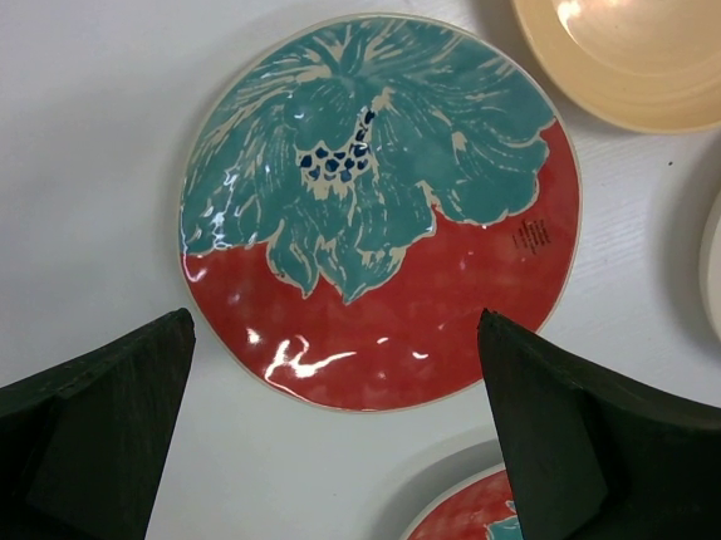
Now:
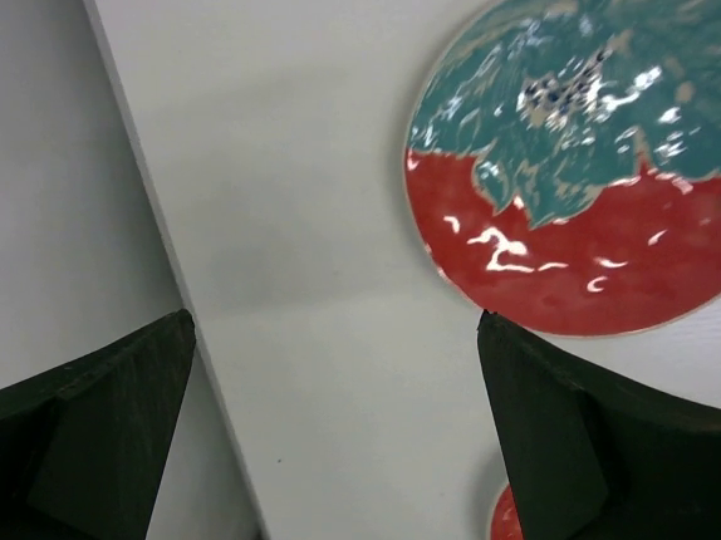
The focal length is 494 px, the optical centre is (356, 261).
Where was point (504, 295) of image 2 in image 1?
[333, 384]
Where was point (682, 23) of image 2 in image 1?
[437, 75]
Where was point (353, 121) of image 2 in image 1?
[114, 227]
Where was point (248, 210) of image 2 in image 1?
[10, 354]
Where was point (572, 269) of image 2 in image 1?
[396, 338]
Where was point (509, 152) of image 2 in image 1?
[301, 231]
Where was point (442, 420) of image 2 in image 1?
[311, 516]
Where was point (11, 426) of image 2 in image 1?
on the gripper
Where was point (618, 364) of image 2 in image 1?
[468, 411]
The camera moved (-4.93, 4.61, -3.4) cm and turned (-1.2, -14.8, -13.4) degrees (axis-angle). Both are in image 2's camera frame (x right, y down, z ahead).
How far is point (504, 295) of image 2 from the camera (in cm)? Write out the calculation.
Match in image 1: (333, 384)
Lens distortion: small
With the camera's turn undone = (333, 384) rotated by (1.2, 14.8, 13.4) degrees = (433, 381)
Disparity in y = 381 - 295 = 86 px
Pixels from centre = 381 - 261 = 120 px
Depth = (focal length · move down - pixels from centre · move ahead) / disparity = (494 · 4.61 - 120 · (-3.4)) / 86 = (2277.34 - (-408)) / 86 = 2685.34 / 86 = 31.2 cm
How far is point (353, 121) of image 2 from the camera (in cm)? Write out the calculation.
Match in image 1: (114, 227)
Lens distortion: small
With the camera's turn undone = (114, 227) rotated by (1.2, 14.8, 13.4) degrees = (270, 183)
Disparity in x = 270 - 353 = -83 px
Pixels from centre = 270 - 356 = -86 px
Depth = (focal length · move right - pixels from centre · move ahead) / disparity = (494 · (-4.93) - (-86) · (-3.4)) / (-83) = (-2435.42 - 292.4) / (-83) = -2727.82 / (-83) = 32.9 cm
